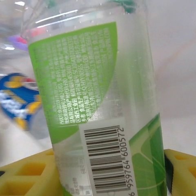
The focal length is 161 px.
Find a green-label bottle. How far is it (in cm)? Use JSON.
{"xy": [101, 102], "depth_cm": 5.6}
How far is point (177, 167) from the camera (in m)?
0.065
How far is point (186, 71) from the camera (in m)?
0.193
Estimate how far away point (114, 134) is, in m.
0.057
